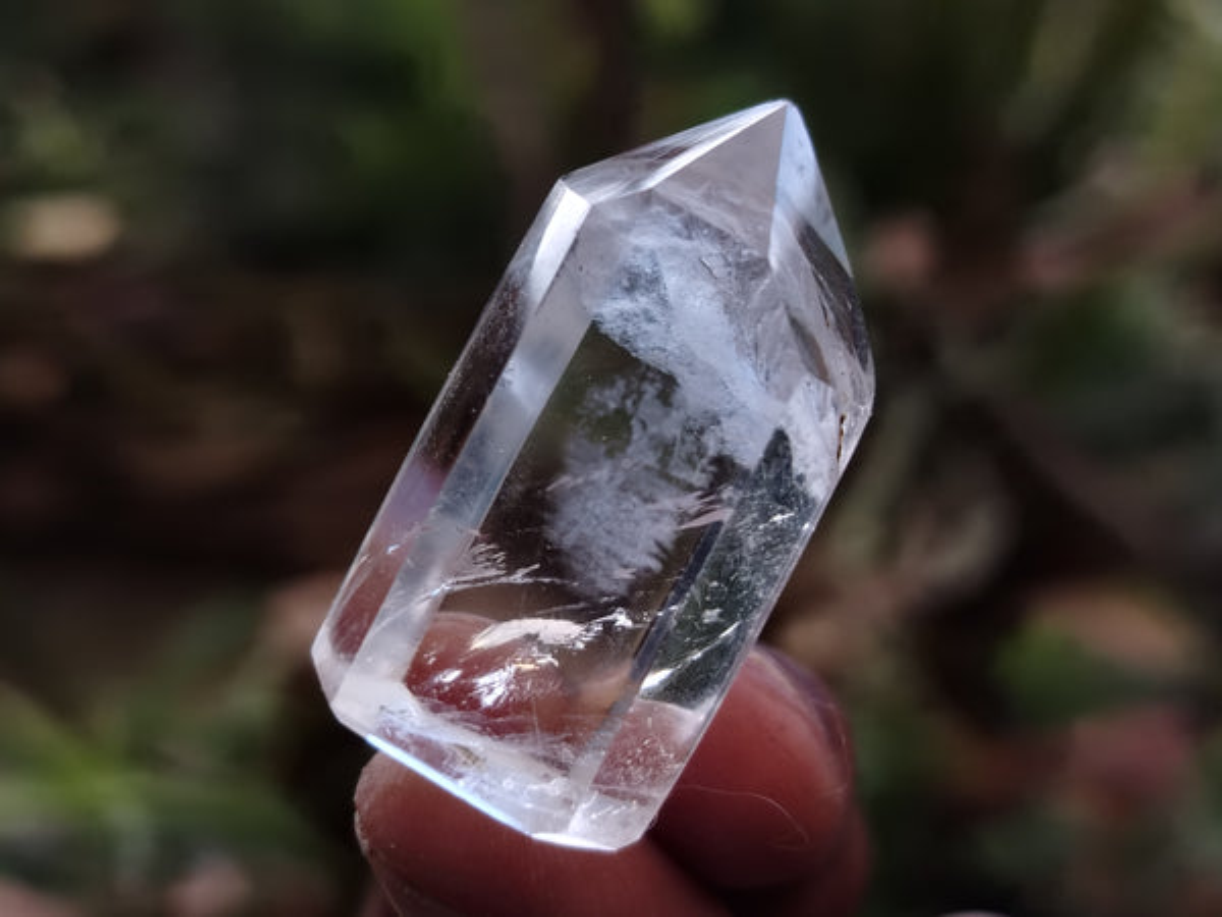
What's the clear quartz crystal's width (centimetres)? A rough figure will do. Write numbers in words. Two centimetres
Can you estimate how long the clear quartz crystal is (centimetres)? A rough figure will do. Write numbers in words. Four centimetres
I'd like the distance from the camera to the clear quartz crystal. (in centimetres) A rough figure will do. Write numbers in words. Eleven centimetres
